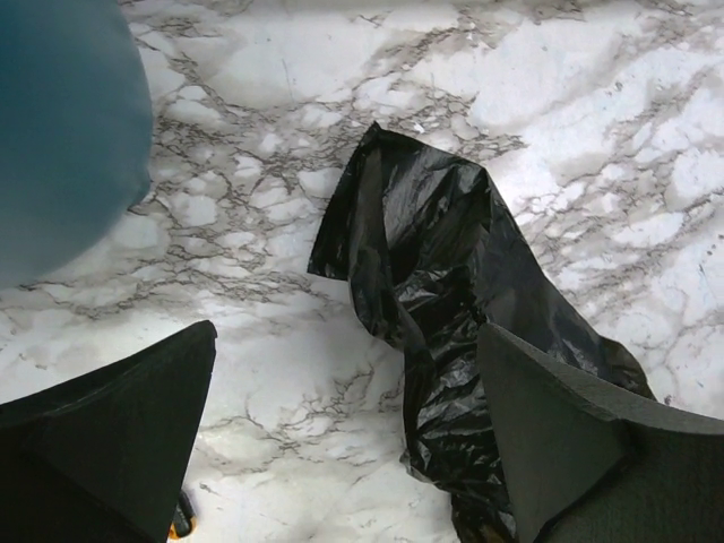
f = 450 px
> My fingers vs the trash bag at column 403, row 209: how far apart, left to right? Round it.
Right 4cm
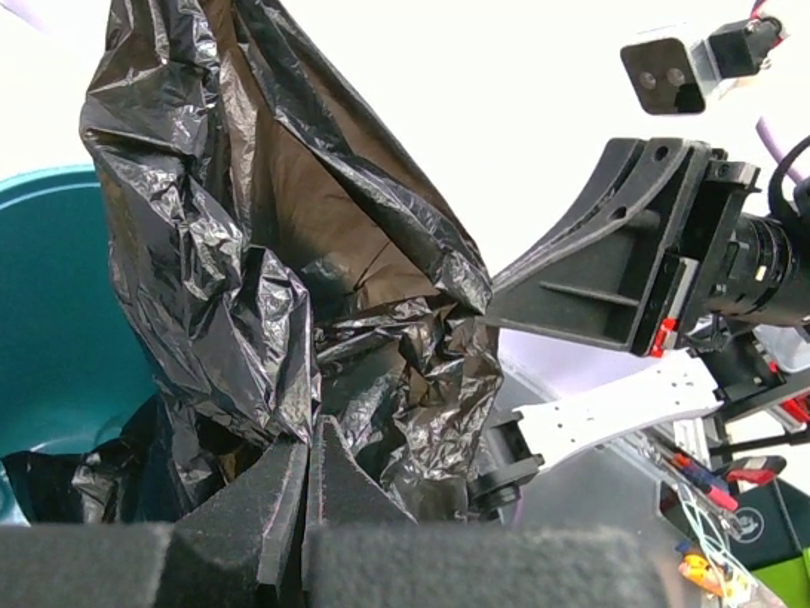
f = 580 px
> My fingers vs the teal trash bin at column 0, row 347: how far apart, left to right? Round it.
Left 21cm
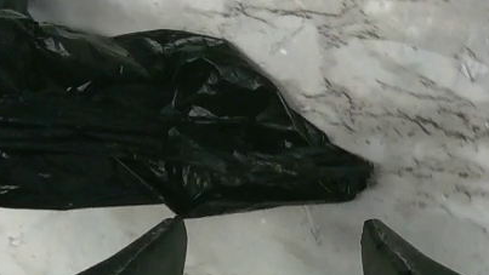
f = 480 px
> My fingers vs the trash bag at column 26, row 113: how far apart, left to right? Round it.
Left 9cm
